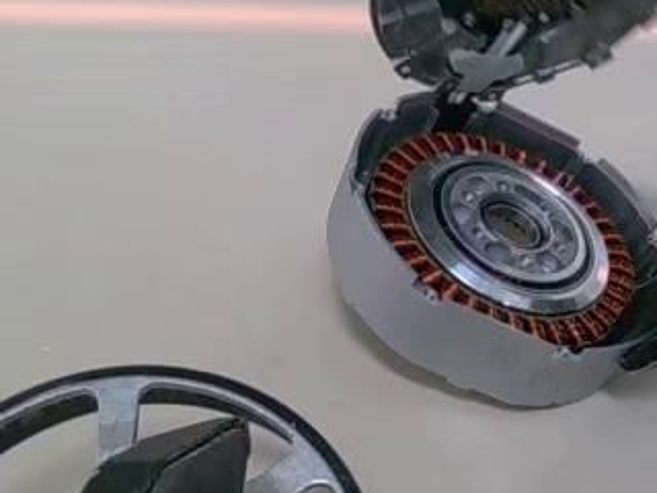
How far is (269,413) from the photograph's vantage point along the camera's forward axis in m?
0.148

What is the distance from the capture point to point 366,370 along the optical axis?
0.198 meters

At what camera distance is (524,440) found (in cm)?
18.4

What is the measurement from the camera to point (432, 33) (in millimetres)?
170

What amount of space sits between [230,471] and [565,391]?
10.8 centimetres

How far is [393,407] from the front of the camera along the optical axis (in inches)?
7.41

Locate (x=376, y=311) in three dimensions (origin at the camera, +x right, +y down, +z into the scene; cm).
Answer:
(1.1, 1.5, 18.0)

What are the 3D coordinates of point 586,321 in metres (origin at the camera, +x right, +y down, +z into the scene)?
(0.059, 0.017, 0.181)

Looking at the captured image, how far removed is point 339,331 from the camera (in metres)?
0.208

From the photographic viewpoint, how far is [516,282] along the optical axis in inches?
7.05

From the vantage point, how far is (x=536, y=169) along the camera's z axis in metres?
0.206

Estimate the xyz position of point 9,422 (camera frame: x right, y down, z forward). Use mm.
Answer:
(-51, 28, 133)

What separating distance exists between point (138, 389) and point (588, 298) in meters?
0.102

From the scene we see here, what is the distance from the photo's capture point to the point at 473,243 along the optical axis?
182mm

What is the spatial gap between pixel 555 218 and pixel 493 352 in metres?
0.043

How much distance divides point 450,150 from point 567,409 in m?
0.070
